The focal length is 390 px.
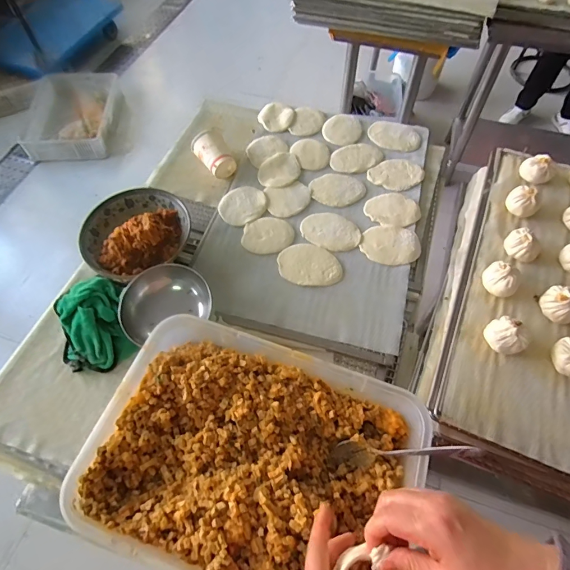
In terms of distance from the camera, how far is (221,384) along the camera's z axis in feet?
1.67

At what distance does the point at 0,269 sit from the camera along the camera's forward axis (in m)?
1.74

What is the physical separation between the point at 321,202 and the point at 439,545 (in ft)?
2.06

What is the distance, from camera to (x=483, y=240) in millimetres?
699

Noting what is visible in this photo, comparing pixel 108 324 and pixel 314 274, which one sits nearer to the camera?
pixel 108 324

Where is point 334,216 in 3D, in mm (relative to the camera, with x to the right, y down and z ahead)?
(99, -137, 781)

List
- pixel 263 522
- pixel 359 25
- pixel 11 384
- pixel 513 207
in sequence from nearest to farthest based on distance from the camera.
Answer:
1. pixel 263 522
2. pixel 11 384
3. pixel 513 207
4. pixel 359 25

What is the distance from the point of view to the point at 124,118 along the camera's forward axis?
2240 mm

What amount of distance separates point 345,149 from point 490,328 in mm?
503

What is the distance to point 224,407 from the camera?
1.653ft

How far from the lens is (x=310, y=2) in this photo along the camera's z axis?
127.4cm

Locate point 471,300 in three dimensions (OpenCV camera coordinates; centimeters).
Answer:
(31.1, 2.6, 64.6)

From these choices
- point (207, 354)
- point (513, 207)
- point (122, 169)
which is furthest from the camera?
point (122, 169)

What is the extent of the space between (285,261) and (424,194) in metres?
0.34

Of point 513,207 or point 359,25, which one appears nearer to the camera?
point 513,207

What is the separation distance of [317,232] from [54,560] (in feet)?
4.48

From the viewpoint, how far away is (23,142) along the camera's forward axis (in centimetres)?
207.7

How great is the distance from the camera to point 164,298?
0.64 metres

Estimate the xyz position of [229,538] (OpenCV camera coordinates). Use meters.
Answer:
(-0.060, 0.272, 0.415)

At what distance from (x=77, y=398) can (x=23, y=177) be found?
1.88 m

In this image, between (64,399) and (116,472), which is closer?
(116,472)

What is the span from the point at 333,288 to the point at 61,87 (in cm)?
231.6

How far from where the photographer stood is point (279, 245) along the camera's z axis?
749mm
